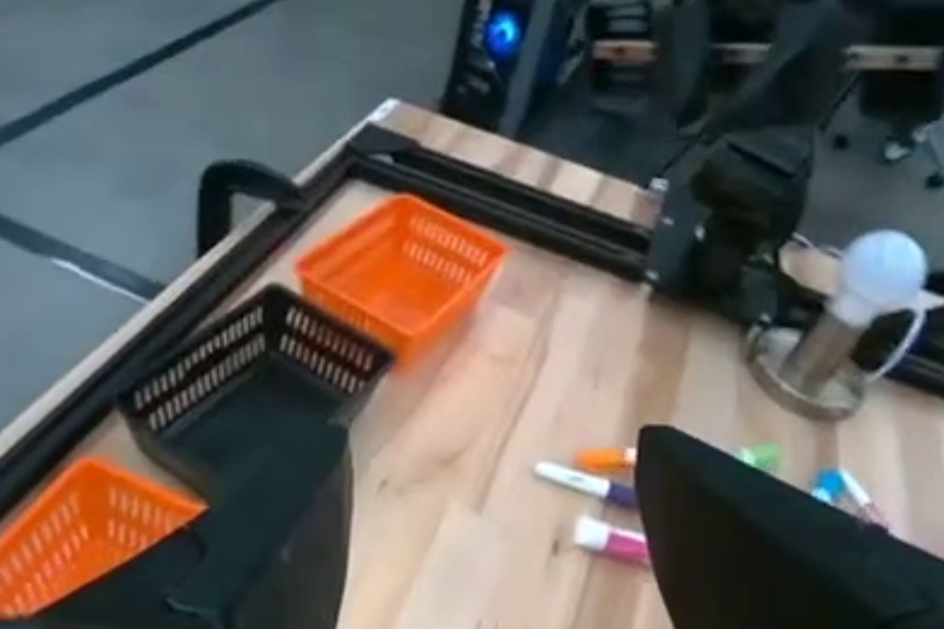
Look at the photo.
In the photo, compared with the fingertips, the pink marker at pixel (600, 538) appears lower.
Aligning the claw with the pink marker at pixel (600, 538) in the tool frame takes 99 mm right and 245 mm down.
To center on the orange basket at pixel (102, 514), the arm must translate left.
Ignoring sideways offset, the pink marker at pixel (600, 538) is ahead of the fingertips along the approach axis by 334 mm.
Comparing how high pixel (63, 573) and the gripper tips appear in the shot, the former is lower.
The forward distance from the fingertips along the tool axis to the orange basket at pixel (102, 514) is 275 mm.
